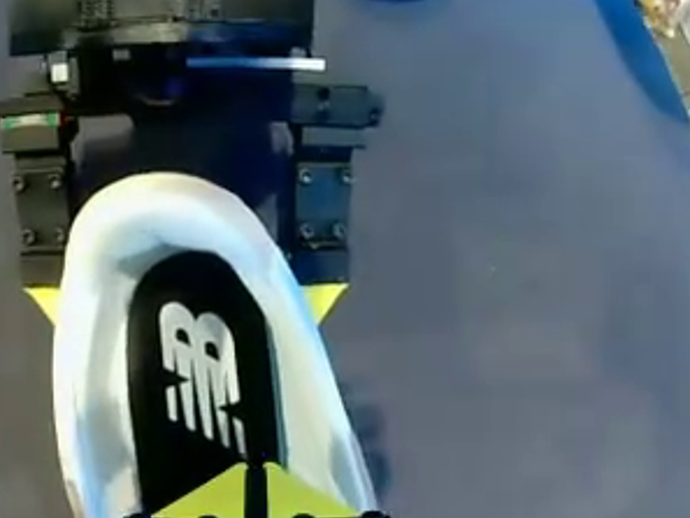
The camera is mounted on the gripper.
Query: Where along the depth axis is the spot at pixel 561,8, counting from the camera?
Result: around 32.3 centimetres
Query: What's the camera depth reading for the spot at pixel 588,124?
Result: around 29.8 centimetres
Query: Figure out whether the spot at pixel 182,379 or the spot at pixel 642,326 is nearer the camera.
Result: the spot at pixel 182,379
Query: Camera-to-spot at pixel 407,245 range?
Result: around 24.7 centimetres
Query: please estimate depth for the spot at pixel 547,333
Result: around 25.5 centimetres
Query: Report the depth value at the spot at pixel 396,416.
Result: around 22.7 centimetres
Query: Please compute the straight-line distance between the spot at pixel 182,379 and the spot at pixel 588,124.
Result: around 29.5 centimetres
